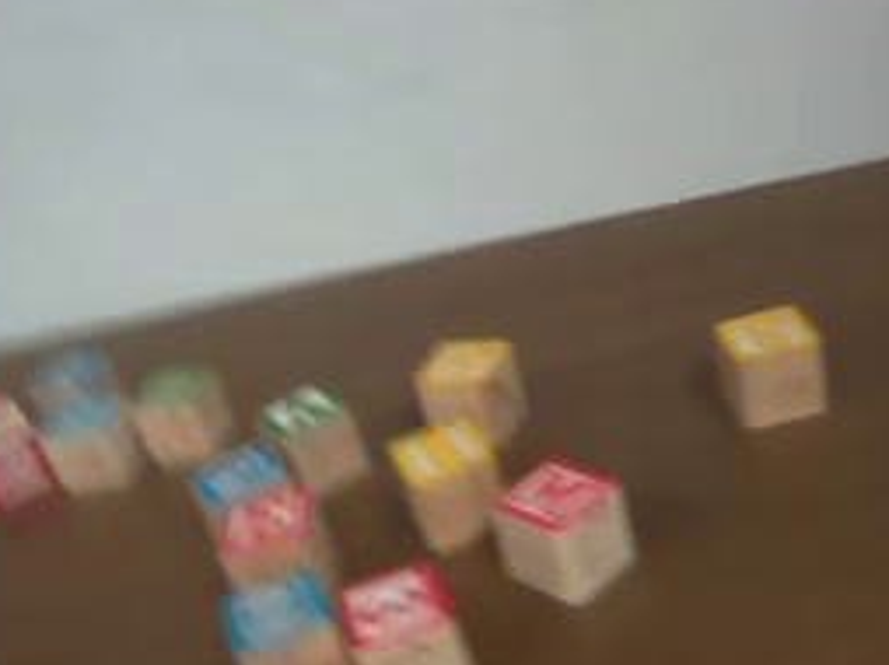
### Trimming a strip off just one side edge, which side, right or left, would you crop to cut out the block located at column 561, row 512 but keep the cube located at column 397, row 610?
right

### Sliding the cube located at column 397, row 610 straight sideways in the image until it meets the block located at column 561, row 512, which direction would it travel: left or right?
right

